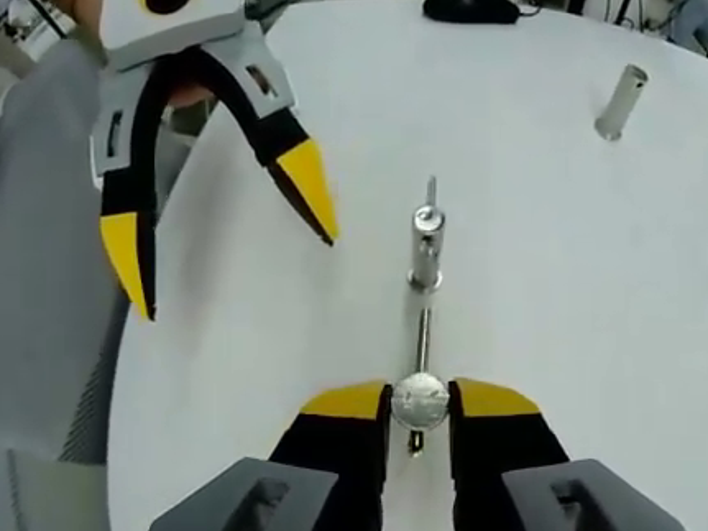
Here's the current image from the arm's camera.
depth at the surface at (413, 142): 23.0 cm
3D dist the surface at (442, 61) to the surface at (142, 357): 33.8 cm
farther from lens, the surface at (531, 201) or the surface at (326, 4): the surface at (326, 4)
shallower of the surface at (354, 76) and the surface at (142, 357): the surface at (142, 357)
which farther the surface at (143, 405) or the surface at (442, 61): the surface at (442, 61)
